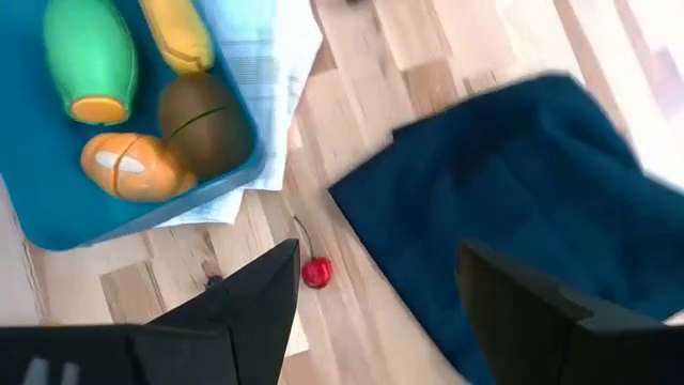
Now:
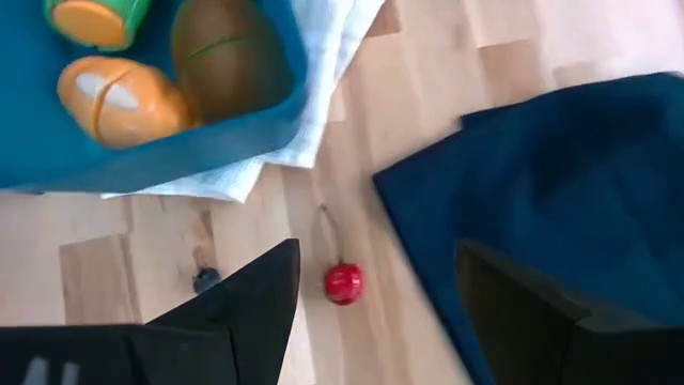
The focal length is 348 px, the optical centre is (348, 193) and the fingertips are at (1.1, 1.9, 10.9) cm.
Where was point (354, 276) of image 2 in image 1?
[324, 266]
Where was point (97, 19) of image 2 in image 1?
[104, 106]
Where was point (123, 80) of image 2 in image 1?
[129, 151]
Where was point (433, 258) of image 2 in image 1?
[383, 245]
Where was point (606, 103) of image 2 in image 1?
[500, 106]
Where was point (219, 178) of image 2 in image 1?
[212, 207]
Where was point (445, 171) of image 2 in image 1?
[383, 178]
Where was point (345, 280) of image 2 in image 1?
[317, 270]
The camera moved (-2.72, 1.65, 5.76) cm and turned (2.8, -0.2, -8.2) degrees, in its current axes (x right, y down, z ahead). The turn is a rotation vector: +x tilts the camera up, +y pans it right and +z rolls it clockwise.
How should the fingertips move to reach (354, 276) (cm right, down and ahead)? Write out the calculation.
In image 1: (324, 266)
Lens distortion: small
Corrected for the turn = (324, 266) rotated by (-2.8, 0.2, 8.2) degrees = (313, 280)
Disparity in x = 313 − 354 = -41 px
Pixels from centre = 313 − 348 = -35 px
Depth = (focal length × move right − pixels from centre × move ahead) ÷ disparity = (348 × (-2.72) − (-35) × 5.76) ÷ (-41) = (-946.56 − (-201.6)) ÷ (-41) = -744.96 ÷ (-41) = 18.2 cm
Right of the camera = (x − centre x) × depth ÷ focal length = (354 − 348) × 18.2 ÷ 348 = 0.3 cm
Down from the camera = (y − centre y) × depth ÷ focal length = (276 − 193) × 18.2 ÷ 348 = 4.3 cm
Offset = (right, down, depth) − fingertips = (0.3, 4.3, 18.2) − (1.1, 1.9, 10.9) = (-0.8, 2.4, 7.3) cm
If I closed now, would that point be between the fingertips? no
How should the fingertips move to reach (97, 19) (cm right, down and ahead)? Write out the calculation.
In image 1: (104, 106)
Lens distortion: small
Corrected for the turn = (104, 106) rotated by (-2.8, 0.2, 8.2) degrees = (122, 91)
Disparity in y = 91 − 19 = 72 px
Pixels from centre = 91 − 193 = -102 px
Depth = (focal length × move down − pixels from centre × move ahead) ÷ disparity = (348 × 1.65 − (-102) × 5.76) ÷ 72 = (574.2 − (-587.52)) ÷ 72 = 1161.72 ÷ 72 = 16.1 cm
Right of the camera ≈ -11.8 cm
Down from the camera ≈ -8.2 cm
Offset = (right, down, depth) − fingertips = (-11.8, -8.2, 16.1) − (1.1, 1.9, 10.9) = (-12.9, -10.1, 5.2) cm
If I closed now, would that point be between the fingertips? no
